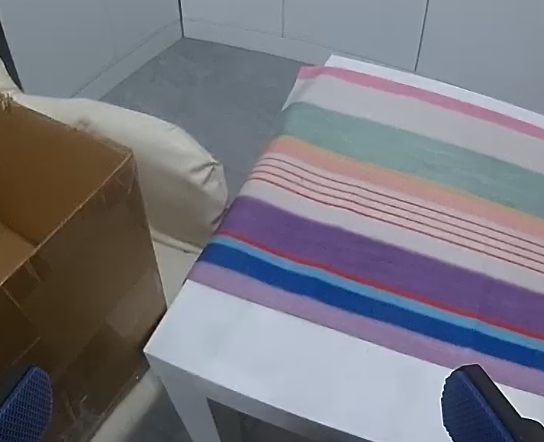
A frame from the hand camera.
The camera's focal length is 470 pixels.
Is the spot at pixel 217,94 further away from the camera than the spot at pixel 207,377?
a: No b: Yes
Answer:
b
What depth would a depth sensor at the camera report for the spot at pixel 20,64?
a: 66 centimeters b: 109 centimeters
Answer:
b
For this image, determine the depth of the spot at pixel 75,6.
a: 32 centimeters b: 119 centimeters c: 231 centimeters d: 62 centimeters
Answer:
b
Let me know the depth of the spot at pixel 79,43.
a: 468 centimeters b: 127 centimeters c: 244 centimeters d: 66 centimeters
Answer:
b
